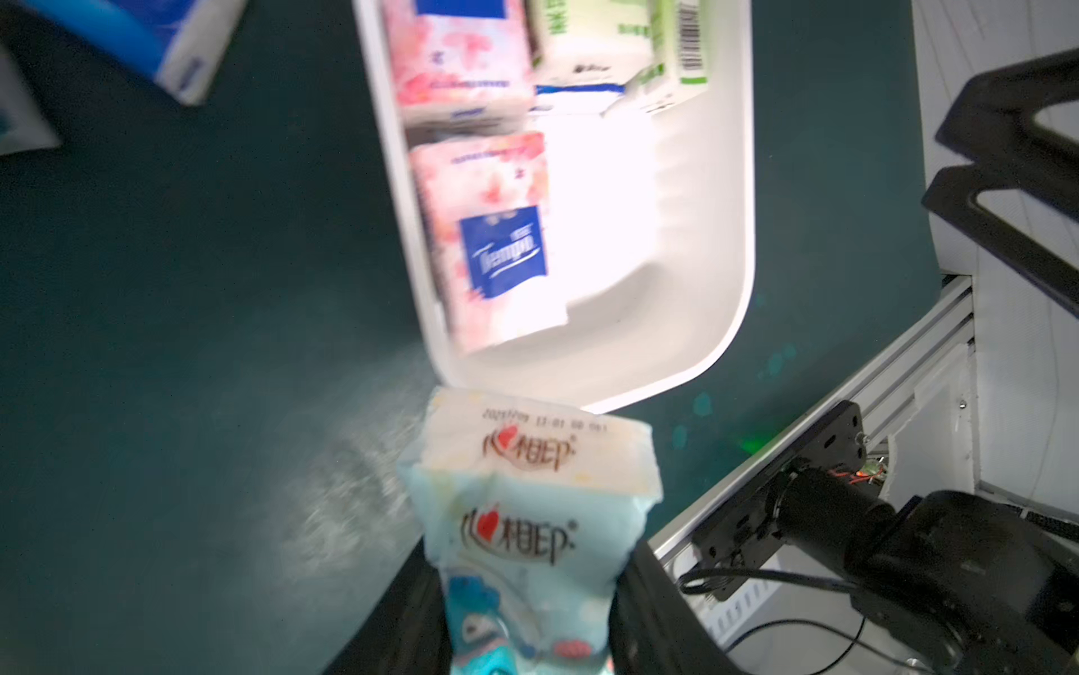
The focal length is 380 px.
From the viewpoint of this photo, the light blue cartoon packet seen at <530, 479> is 67 mm away.
Seen from the camera, the pink packet seen at <481, 179> lies at a depth of 136 mm.
Width-wise, the pink packet seen at <481, 179> comes in at 45 mm.
